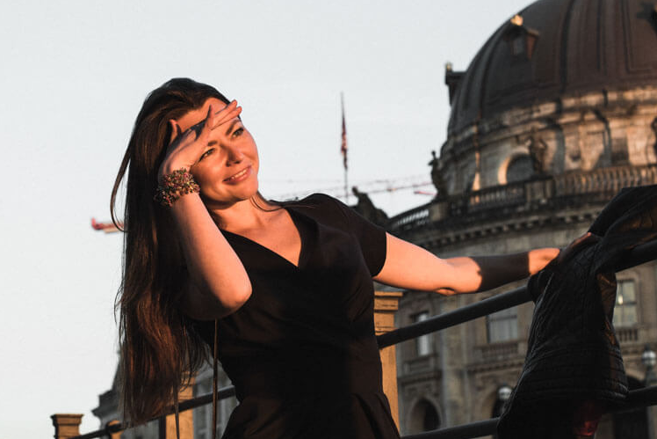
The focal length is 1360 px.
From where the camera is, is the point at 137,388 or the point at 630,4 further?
the point at 630,4

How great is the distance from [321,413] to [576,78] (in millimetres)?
49125

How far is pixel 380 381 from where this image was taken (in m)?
3.06

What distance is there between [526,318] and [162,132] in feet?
148

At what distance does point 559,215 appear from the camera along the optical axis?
45.9 meters

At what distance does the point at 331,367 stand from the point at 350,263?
25cm

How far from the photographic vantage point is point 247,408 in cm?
299

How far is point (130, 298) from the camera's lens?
126 inches

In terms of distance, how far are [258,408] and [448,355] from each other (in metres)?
46.1

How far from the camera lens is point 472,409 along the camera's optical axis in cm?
4781

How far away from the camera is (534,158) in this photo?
49.1 metres

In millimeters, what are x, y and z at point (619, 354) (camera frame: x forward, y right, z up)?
(3281, 689, -318)

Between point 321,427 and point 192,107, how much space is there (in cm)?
82

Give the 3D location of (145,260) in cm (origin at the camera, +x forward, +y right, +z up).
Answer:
(318, -43, -10)

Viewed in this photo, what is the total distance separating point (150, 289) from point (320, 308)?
0.43 m

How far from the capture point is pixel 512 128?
170ft

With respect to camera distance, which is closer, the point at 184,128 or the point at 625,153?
the point at 184,128

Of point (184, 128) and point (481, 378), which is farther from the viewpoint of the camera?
point (481, 378)

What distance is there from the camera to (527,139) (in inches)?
2017

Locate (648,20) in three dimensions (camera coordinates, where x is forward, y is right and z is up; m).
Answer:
(51.48, 11.92, 7.40)

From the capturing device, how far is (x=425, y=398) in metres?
50.4
